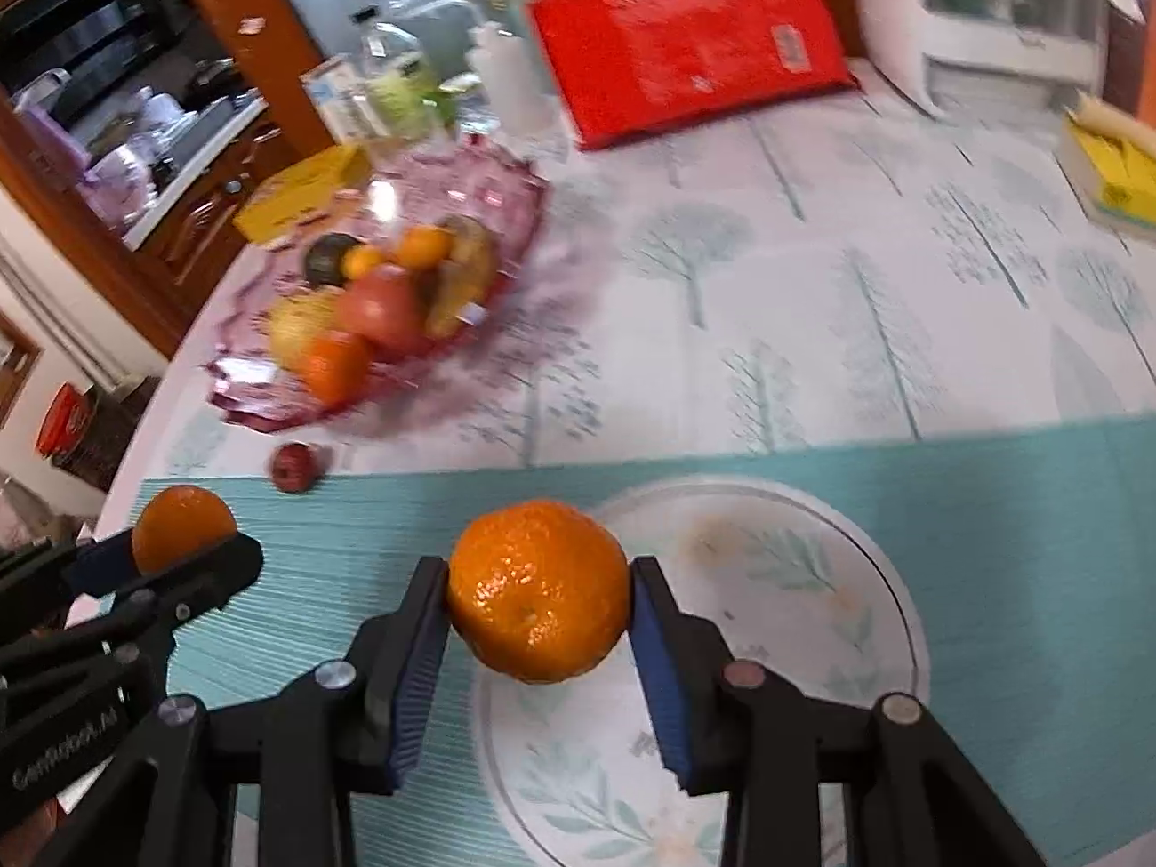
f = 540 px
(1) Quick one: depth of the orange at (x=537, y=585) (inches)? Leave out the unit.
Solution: 4.0
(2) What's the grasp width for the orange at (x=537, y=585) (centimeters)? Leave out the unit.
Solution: 3.7
